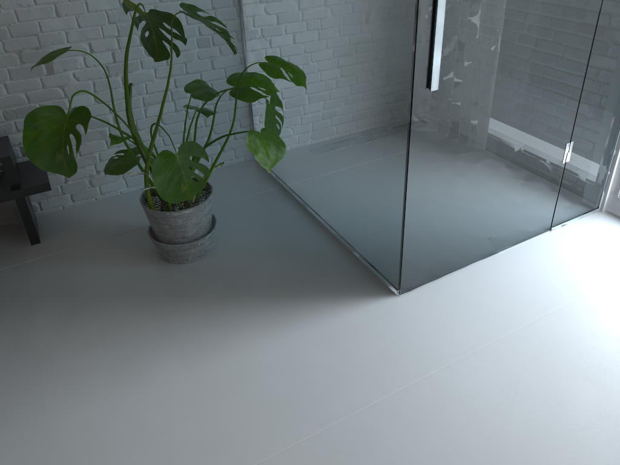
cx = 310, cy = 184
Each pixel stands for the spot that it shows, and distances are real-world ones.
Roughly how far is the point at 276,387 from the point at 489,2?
1.39 meters

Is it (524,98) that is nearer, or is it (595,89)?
(524,98)

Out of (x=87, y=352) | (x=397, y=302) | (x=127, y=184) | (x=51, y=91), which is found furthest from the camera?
(x=127, y=184)

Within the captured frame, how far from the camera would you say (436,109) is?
1.75 m

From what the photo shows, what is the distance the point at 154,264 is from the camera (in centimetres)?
231

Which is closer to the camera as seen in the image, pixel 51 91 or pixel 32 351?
pixel 32 351

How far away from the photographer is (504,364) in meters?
1.77

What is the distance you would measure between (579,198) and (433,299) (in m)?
0.91

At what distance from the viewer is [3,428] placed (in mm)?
1626

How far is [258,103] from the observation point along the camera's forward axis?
2.87 metres

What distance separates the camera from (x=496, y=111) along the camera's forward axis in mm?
1896

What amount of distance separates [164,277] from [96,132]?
89 centimetres

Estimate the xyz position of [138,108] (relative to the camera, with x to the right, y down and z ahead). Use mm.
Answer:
(-864, -384, 2702)

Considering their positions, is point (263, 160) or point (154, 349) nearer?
point (263, 160)

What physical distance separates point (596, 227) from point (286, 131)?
4.93ft

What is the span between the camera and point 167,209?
2.22m

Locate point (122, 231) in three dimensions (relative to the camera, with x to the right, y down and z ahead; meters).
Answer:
(-0.89, 0.22, 2.54)

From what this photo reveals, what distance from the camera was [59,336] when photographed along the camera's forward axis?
1952 mm

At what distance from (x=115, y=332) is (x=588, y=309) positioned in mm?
1745

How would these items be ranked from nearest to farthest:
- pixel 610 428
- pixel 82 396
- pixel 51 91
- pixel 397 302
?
pixel 610 428 < pixel 82 396 < pixel 397 302 < pixel 51 91

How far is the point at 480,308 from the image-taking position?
6.58 feet

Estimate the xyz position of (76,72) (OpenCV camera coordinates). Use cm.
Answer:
(-109, -52, 249)

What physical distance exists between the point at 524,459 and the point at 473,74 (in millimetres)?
1161
